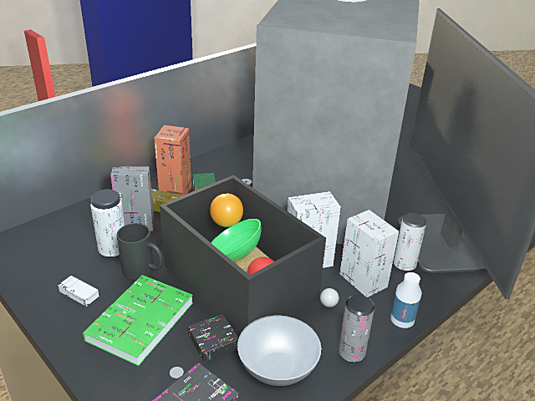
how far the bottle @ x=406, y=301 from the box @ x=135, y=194 about 0.66m
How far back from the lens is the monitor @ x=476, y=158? about 1.22m
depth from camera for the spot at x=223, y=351 about 1.11m
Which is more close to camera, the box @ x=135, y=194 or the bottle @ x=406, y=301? the bottle
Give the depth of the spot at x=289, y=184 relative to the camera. about 1.35m
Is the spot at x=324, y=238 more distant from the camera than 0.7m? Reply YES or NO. YES
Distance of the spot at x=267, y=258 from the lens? about 1.15m
